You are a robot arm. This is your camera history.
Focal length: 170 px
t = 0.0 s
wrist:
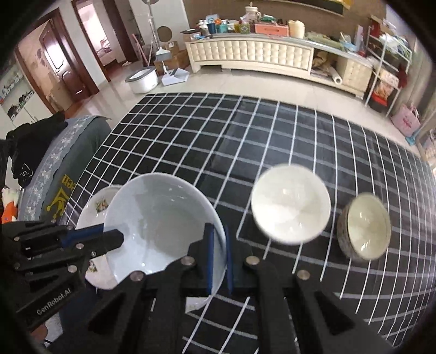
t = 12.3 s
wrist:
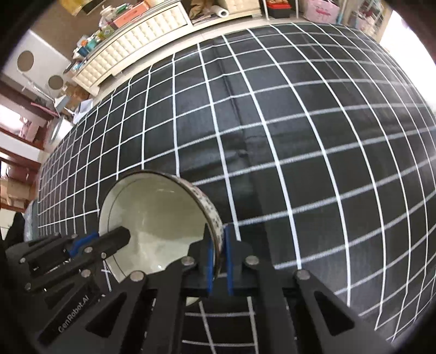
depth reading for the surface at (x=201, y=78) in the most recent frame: 0.211 metres
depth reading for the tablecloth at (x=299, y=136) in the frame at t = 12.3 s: 0.157 metres
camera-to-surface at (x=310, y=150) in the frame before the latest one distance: 0.301 metres
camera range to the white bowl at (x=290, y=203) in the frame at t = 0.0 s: 0.246 metres
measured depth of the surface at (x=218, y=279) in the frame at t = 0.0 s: 0.105 metres
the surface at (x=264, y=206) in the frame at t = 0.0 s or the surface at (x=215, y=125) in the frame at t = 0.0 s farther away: The surface at (x=215, y=125) in the frame at t = 0.0 s
